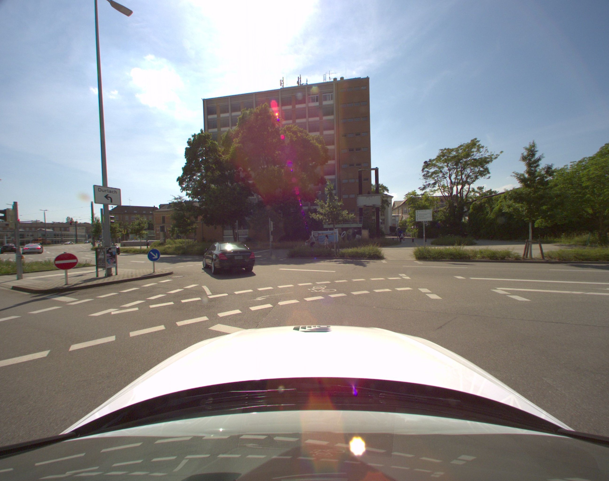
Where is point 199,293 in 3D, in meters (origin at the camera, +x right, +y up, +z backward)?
(-3.25, -1.59, -6.77)

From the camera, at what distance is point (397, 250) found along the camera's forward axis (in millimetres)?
20690

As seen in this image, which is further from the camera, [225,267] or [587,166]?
[587,166]

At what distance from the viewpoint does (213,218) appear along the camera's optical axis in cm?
3348

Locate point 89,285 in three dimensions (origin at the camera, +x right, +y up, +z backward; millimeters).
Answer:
(-7726, -1609, -8039)

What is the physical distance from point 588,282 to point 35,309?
15661 mm

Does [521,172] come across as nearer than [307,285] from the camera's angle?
No

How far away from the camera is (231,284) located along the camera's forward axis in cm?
790

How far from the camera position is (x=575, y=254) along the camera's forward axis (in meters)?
12.9

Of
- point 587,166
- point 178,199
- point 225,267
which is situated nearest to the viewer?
point 225,267

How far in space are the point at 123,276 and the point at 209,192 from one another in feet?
67.7

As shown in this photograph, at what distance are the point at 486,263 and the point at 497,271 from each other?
3146mm

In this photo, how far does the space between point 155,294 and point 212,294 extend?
1.71m

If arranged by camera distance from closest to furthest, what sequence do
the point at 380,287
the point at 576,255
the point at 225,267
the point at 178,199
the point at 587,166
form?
the point at 380,287
the point at 225,267
the point at 576,255
the point at 587,166
the point at 178,199

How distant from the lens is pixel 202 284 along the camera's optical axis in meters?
8.08

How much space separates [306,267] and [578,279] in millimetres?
10414

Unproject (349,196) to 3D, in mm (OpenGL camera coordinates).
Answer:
(9880, 10177, -54919)

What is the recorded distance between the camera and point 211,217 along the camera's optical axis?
1229 inches

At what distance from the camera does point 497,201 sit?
3018cm

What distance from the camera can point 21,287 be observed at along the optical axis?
8.08 meters

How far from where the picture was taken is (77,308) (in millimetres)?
5534

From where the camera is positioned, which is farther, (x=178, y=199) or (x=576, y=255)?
(x=178, y=199)

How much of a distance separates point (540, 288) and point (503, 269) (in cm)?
430
